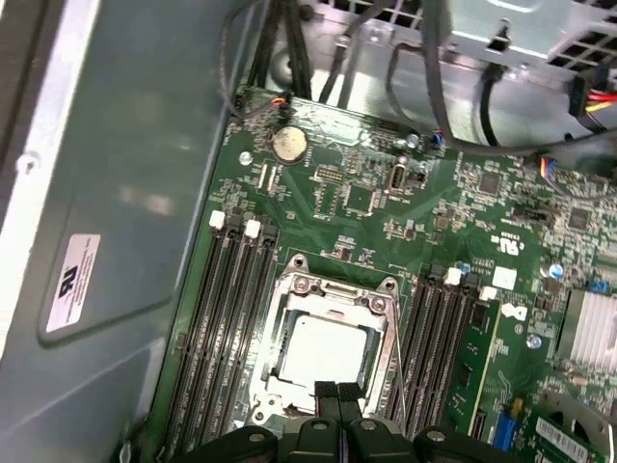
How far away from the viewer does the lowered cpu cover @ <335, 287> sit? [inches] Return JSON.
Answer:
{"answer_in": 8.7}
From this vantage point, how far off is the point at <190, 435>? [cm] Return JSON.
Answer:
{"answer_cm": 22.3}
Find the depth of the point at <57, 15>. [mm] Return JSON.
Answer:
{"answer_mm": 80}
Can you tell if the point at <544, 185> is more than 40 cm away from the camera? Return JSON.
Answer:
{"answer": false}
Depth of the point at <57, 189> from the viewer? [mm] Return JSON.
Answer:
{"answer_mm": 100}
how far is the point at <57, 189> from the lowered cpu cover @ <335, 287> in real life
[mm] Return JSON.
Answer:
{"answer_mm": 153}
